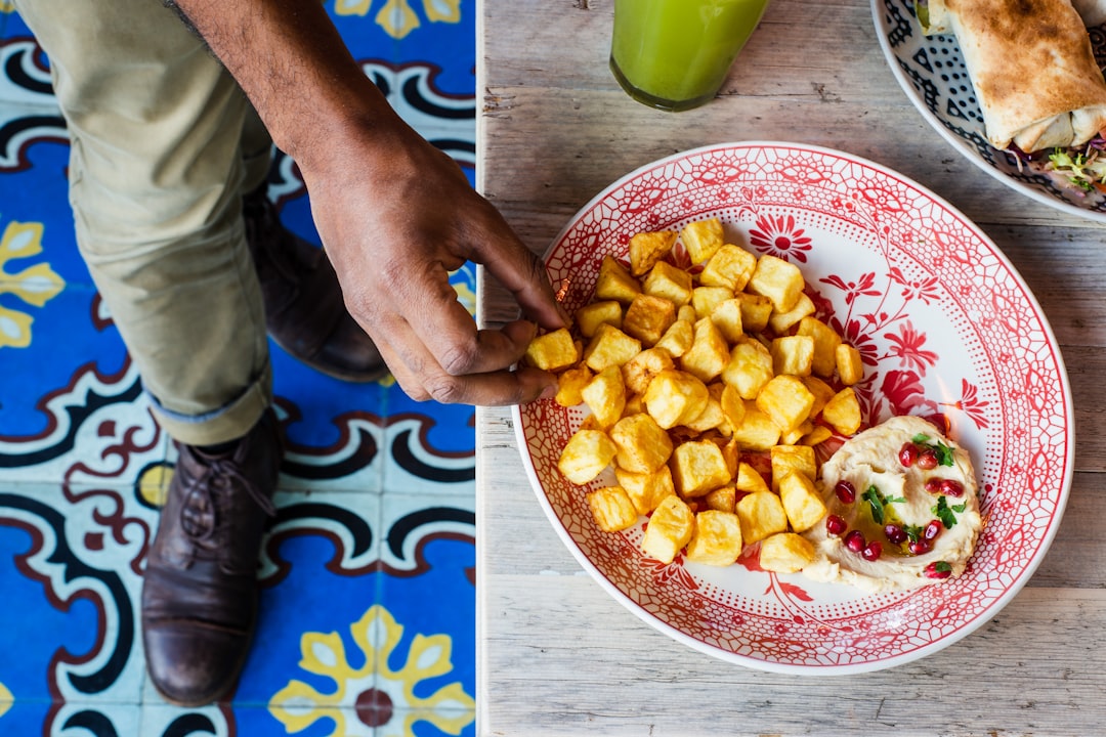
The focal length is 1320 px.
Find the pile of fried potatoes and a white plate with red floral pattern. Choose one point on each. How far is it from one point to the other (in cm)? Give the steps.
Pile of fried potatoes: at (704, 398), depth ≈ 69.1 cm
White plate with red floral pattern: at (912, 369), depth ≈ 74.4 cm
Gap across the image ≈ 12.5 cm
Depth gap = 74.4 - 69.1 = 5.3 cm
Distance = √(gap across the image² + depth gap²) = √(12.5² + 5.3²) = 13.6 cm
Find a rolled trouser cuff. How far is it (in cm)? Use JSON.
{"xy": [220, 417], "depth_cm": 96.3}
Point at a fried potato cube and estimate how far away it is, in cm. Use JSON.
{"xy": [668, 529], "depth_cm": 67.2}
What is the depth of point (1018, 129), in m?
0.755
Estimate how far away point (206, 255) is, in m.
0.876
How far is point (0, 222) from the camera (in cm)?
118.1
